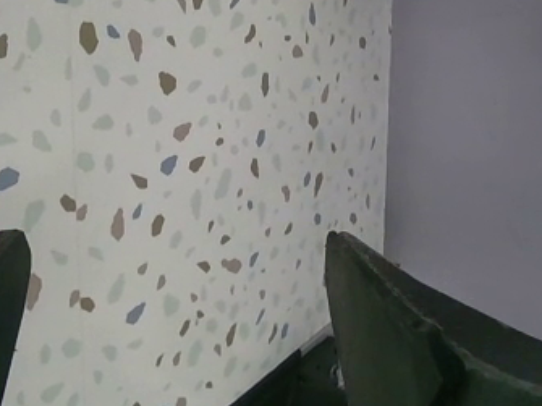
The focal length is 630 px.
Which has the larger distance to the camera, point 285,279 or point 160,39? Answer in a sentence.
Point 285,279 is more distant.

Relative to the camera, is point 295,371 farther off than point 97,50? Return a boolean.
True

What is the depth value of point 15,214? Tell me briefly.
32.8 cm or so.

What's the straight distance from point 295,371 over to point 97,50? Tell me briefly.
roughly 39.4 cm

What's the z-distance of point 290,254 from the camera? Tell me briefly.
Roughly 61.2 cm.

